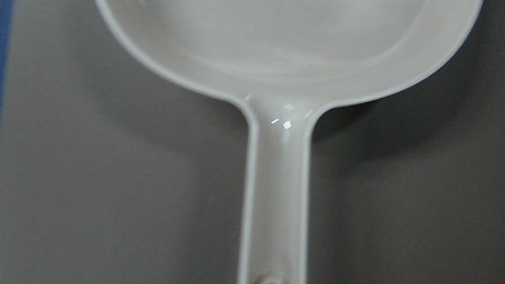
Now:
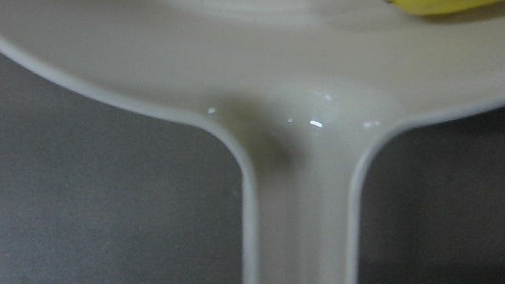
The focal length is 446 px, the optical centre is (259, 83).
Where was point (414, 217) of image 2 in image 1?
[321, 241]
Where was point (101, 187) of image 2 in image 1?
[90, 221]
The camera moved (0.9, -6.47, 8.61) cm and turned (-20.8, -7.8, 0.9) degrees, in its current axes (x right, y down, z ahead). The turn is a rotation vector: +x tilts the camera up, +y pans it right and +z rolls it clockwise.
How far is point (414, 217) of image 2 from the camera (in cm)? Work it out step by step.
In image 1: (321, 241)
Lens distortion: small
Corrected for the turn = (321, 241) rotated by (20.8, 7.8, -0.9) degrees = (381, 73)
Parallax in y = 73 - 217 = -144 px
Pixels from centre = 73 - 83 = -10 px
Depth = (focal length · move down - pixels from centre · move ahead) / parallax = (446 · (-6.47) - (-10) · 8.61) / (-144) = (-2885.62 - (-86.1)) / (-144) = -2799.52 / (-144) = 19.4 cm
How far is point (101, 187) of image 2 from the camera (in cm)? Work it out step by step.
In image 1: (90, 221)
Lens distortion: small
Corrected for the turn = (90, 221) rotated by (20.8, 7.8, -0.9) degrees = (163, 55)
Parallax in y = 55 - 187 = -132 px
Pixels from centre = 55 - 83 = -28 px
Depth = (focal length · move down - pixels from centre · move ahead) / parallax = (446 · (-6.47) - (-28) · 8.61) / (-132) = (-2885.62 - (-241.08)) / (-132) = -2644.54 / (-132) = 20.0 cm
